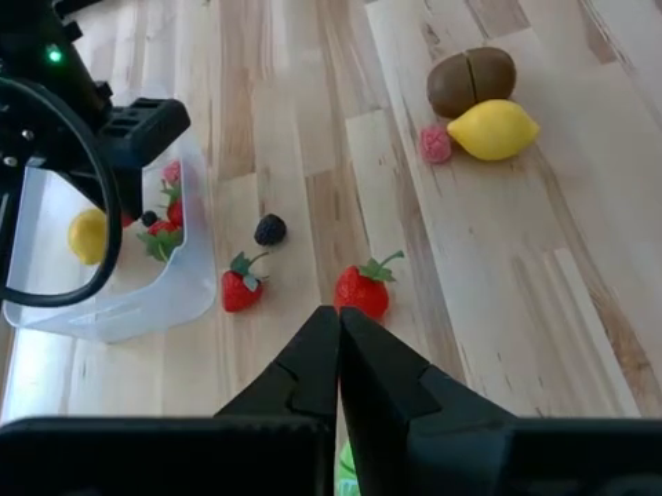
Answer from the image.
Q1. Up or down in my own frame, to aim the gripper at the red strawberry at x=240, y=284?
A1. Move down.

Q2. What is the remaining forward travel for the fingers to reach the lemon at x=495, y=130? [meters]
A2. Roughly 0.226 m.

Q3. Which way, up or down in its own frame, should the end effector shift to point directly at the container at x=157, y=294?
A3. It's down in the gripper's frame.

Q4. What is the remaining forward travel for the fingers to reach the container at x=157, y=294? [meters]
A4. Roughly 0.195 m.

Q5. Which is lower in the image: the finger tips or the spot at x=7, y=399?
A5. The spot at x=7, y=399 is lower in the image.

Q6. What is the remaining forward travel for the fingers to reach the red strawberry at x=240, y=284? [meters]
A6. Roughly 0.210 m.

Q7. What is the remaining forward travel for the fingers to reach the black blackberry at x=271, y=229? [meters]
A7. Roughly 0.238 m.

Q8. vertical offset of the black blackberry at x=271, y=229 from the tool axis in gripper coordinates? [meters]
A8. It's 0.047 m down in the gripper's frame.

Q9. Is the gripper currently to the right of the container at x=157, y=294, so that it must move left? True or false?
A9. True.

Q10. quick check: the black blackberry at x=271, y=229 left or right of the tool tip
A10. Easy: left.

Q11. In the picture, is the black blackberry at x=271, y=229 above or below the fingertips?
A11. The black blackberry at x=271, y=229 appears above the fingertips in the picture.

